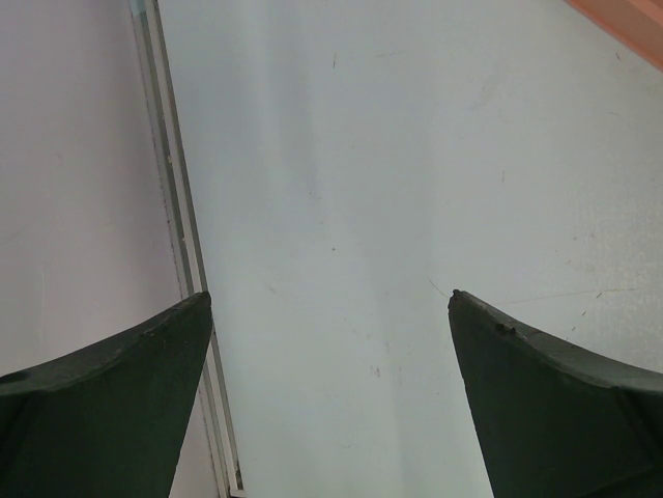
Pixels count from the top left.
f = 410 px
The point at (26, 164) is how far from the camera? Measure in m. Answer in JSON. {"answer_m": 0.310}
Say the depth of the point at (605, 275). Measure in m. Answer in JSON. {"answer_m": 0.330}
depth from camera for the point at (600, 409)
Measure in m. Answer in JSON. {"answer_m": 0.064}
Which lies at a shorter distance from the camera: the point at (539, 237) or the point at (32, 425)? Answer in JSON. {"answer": "point at (32, 425)"}
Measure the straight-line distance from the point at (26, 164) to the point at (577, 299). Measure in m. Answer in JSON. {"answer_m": 0.457}
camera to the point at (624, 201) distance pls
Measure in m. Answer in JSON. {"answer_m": 0.317}
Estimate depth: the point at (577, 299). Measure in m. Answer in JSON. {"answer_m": 0.339}
